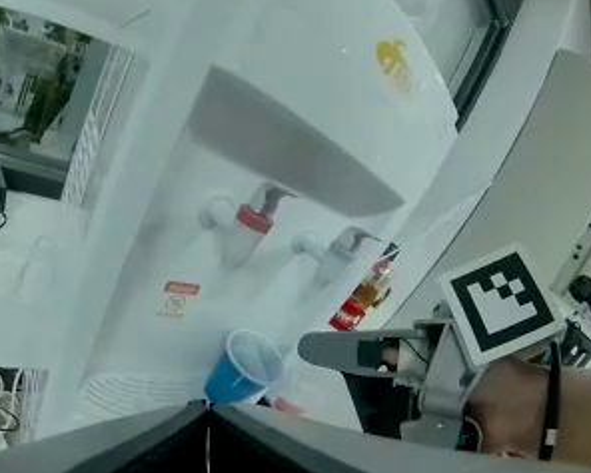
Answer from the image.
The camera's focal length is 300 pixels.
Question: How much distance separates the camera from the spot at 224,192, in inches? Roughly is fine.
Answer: around 9 inches

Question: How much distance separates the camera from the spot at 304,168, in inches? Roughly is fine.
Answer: around 10 inches

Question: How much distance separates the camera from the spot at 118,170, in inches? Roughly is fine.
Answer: around 6 inches

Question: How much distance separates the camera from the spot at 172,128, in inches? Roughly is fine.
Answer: around 6 inches

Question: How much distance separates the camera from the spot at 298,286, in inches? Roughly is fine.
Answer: around 14 inches

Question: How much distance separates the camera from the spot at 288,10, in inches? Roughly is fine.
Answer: around 6 inches

